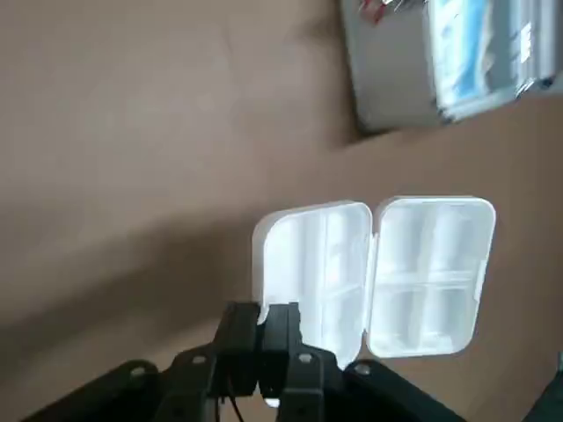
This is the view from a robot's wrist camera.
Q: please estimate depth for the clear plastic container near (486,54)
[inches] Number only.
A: 15.2
